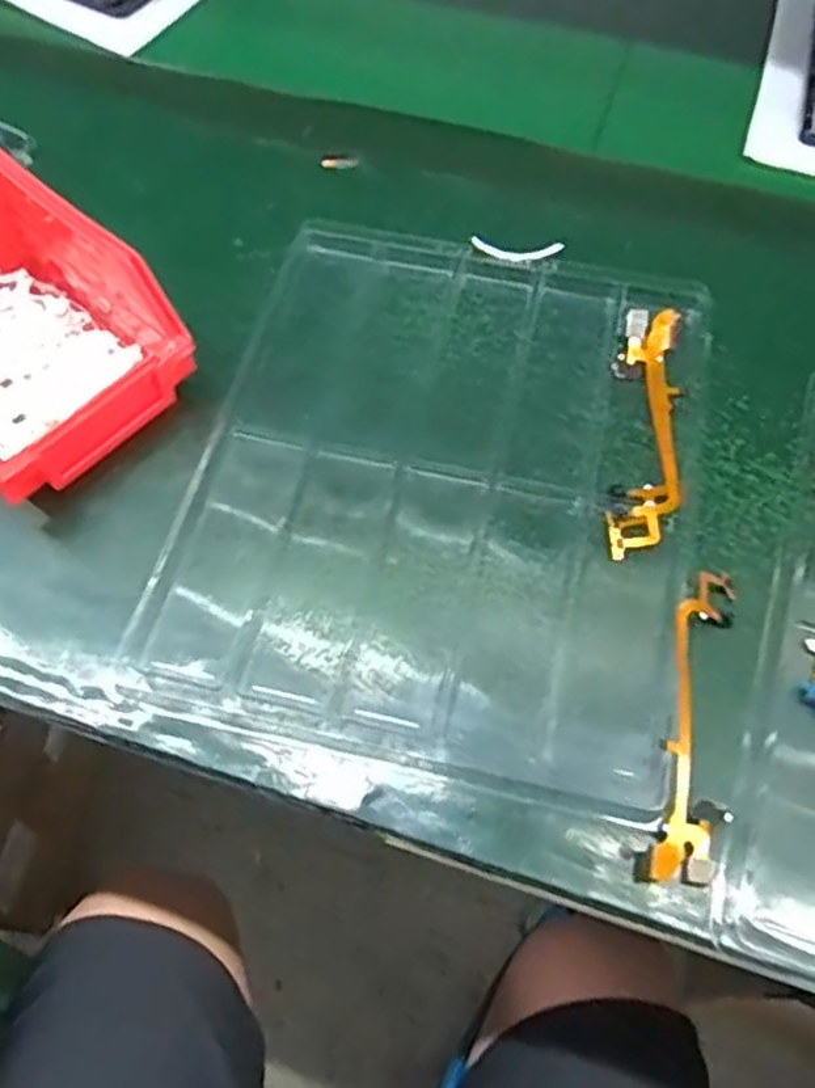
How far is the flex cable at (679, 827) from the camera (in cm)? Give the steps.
Endpoints: (701, 571), (675, 880)
Real size ≈ 11.9 cm
Apparent size = √((701 − 675)² + (880 − 571)²) = 310 px
Focal length ≈ 860 px
Depth = focal length × real size ÷ apparent size = 860 × 11.9 ÷ 310 = 33.0 cm
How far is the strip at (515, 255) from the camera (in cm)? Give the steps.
Endpoints: (470, 243), (564, 249)
Real size ≈ 5.0 cm
Apparent size = √((564 − 470)² + (249 − 243)²) = 94 px
Depth = focal length × real size ÷ apparent size = 860 × 5.0 ÷ 94 = 45.7 cm
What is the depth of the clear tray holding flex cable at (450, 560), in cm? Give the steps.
Endpoints: (121, 646), (669, 771)
Real size ≈ 25.6 cm
Apparent size = √((669 − 121)² + (771 − 646)²) = 562 px
Depth = focal length × real size ÷ apparent size = 860 × 25.6 ÷ 562 = 39.2 cm
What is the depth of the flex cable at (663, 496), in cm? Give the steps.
Endpoints: (641, 309), (641, 550)
Real size ≈ 11.2 cm
Apparent size = 550 − 309 = 241 px
Depth = focal length × real size ÷ apparent size = 860 × 11.2 ÷ 241 = 40.0 cm
